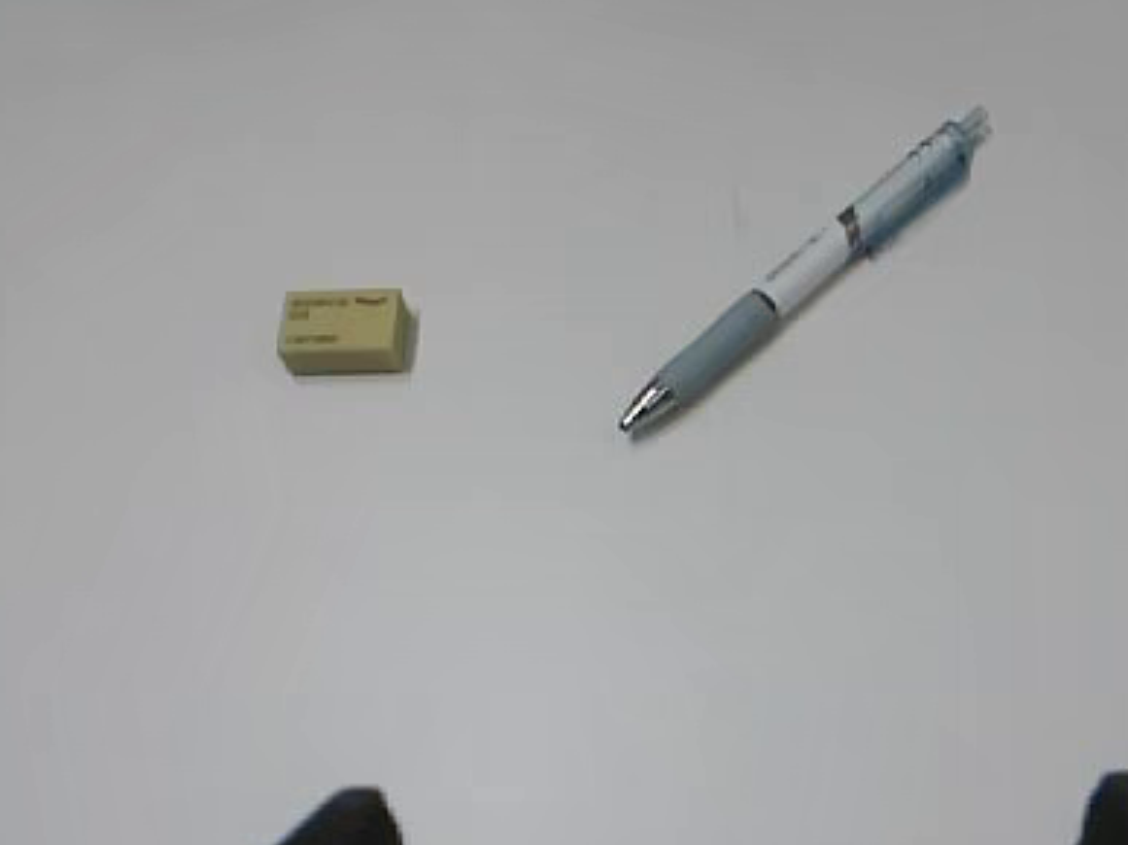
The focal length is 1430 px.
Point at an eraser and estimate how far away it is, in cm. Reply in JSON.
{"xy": [333, 333], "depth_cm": 38.6}
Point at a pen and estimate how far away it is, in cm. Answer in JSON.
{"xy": [937, 164], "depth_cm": 40.5}
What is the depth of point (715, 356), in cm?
37.9
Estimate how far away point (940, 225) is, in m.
0.41
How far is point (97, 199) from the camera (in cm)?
42.6
